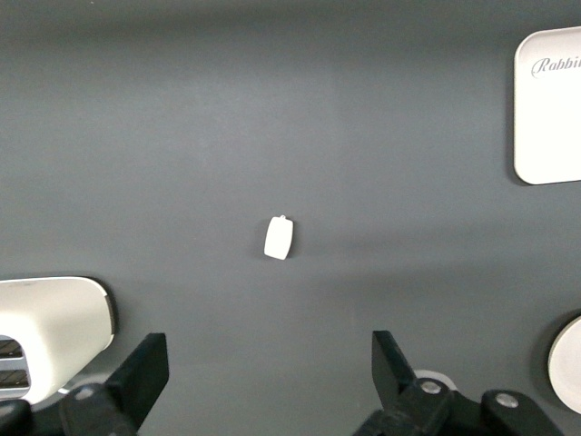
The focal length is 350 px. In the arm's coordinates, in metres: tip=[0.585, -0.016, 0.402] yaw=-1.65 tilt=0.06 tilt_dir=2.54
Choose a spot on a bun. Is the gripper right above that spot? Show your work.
Bun: at (280, 238)
Spot straight below the gripper: (294, 226)
Gap right in the picture ≈ -0.022 m
Gap up in the picture ≈ -0.017 m
Picture right, in the arm's axes = (cos(yaw), sin(yaw)) = (cos(-1.65), sin(-1.65)) = (-0.079, -0.997)
Picture up, in the arm's axes = (-sin(yaw), cos(yaw)) = (0.997, -0.079)
Move = gap right × picture right + gap up × picture up = -0.022 × (-0.079, -0.997) + (-0.017) × (0.997, -0.079) = (-0.015, 0.023) m
New position = tip + move = (0.585, -0.016) + (-0.015, 0.023) = (0.570, 0.007) m
Length of the move = √((-0.015)² + 0.023²) = 0.027 m
Lined up (within 0.02 m)? 0.027 ≥ 0.02, so no
